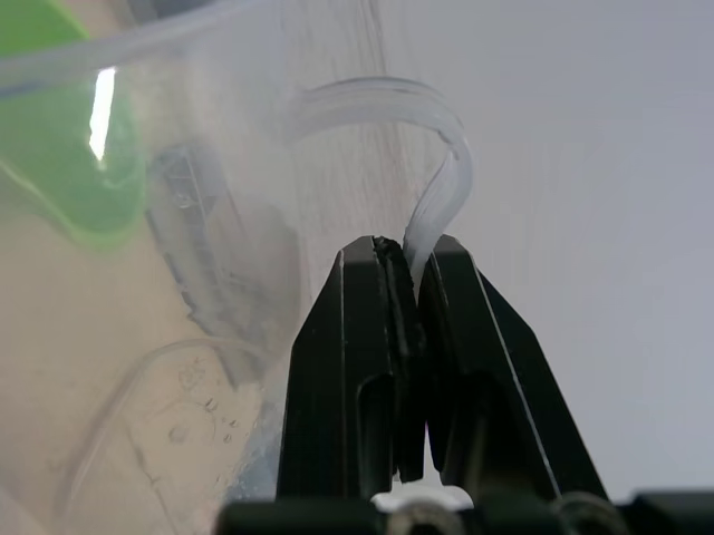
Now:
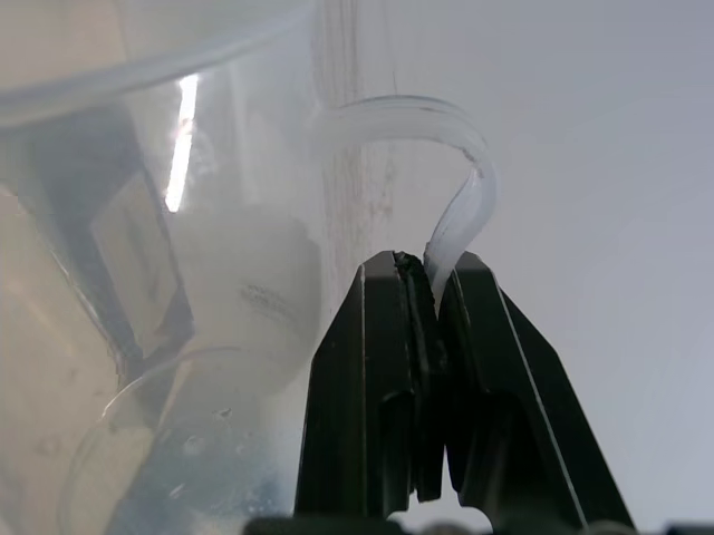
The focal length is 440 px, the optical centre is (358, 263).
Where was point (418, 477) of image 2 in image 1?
on the gripper
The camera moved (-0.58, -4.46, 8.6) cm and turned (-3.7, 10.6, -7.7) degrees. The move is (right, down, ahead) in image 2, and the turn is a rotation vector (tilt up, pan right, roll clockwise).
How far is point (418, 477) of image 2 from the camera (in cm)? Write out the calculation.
Match in image 1: it moves with the camera, so can't triangulate
Depth by eye ≈ 6.7 cm
